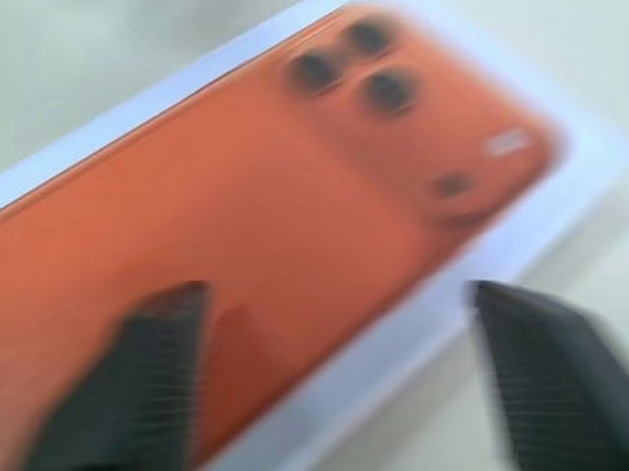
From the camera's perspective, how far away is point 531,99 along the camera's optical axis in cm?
15.8

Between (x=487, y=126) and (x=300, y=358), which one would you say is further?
(x=487, y=126)

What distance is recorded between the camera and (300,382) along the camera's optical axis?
0.356 ft

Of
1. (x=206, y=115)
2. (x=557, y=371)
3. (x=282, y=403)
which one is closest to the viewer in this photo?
(x=557, y=371)

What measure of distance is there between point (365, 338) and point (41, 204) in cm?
8.0

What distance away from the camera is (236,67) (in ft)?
0.505

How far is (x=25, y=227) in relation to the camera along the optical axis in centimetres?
11.8

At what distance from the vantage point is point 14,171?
0.133m

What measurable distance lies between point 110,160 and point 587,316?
108 mm

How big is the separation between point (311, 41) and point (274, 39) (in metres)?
0.011

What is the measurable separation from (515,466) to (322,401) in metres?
0.039

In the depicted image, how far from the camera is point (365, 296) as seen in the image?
0.395 ft

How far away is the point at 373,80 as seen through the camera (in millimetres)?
155

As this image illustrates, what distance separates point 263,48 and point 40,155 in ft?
0.225

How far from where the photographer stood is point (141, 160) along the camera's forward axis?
0.433 ft

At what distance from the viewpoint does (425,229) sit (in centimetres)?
13.2

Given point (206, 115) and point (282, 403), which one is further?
point (206, 115)

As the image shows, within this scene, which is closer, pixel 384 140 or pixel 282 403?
pixel 282 403

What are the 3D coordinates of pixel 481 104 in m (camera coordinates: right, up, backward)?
(0.047, 0.036, -0.154)

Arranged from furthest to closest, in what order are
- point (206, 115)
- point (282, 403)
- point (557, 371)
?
point (206, 115) > point (282, 403) > point (557, 371)

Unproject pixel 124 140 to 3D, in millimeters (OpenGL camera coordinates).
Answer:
(-48, 24, -136)

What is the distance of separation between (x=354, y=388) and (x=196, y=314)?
4.1 cm

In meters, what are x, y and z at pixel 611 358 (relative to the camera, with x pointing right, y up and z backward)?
(0.040, -0.016, -0.072)
